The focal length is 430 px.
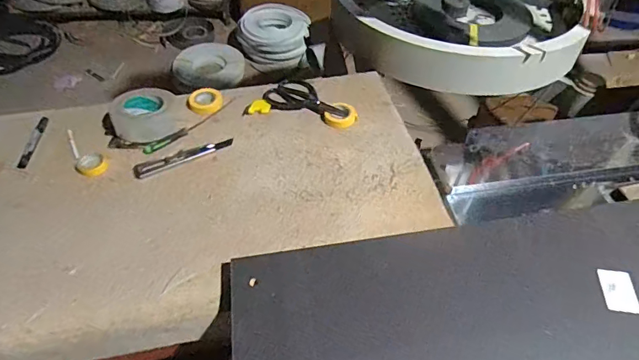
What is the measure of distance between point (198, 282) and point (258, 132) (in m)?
0.33

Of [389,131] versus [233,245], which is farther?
[389,131]

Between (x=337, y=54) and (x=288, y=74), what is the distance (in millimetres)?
1236

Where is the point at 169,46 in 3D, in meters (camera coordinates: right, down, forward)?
(-0.871, -0.772, 2.500)

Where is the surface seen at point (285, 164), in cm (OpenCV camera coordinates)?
(-6.3, -2.8, 80.5)

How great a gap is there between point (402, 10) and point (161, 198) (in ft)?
2.60

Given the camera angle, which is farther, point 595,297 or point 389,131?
point 389,131

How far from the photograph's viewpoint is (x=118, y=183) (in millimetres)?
767

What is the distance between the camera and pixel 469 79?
1.38m

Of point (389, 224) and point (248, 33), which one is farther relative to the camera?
point (248, 33)

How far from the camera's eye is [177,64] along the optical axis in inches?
94.74

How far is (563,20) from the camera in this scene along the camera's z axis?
1.19m

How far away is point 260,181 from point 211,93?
26.4cm

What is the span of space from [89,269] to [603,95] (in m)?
1.79

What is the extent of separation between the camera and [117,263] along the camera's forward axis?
0.67 meters

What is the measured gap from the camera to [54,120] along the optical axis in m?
0.86

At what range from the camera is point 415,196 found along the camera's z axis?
2.499ft

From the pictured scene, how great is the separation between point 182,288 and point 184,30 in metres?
2.26

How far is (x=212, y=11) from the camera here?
2601mm

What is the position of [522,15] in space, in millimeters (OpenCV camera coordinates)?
(523, -424, 1114)

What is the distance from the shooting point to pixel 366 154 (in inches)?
32.40

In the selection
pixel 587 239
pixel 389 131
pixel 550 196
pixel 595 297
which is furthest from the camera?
pixel 389 131

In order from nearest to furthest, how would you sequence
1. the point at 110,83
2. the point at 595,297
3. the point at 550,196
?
the point at 595,297 < the point at 550,196 < the point at 110,83
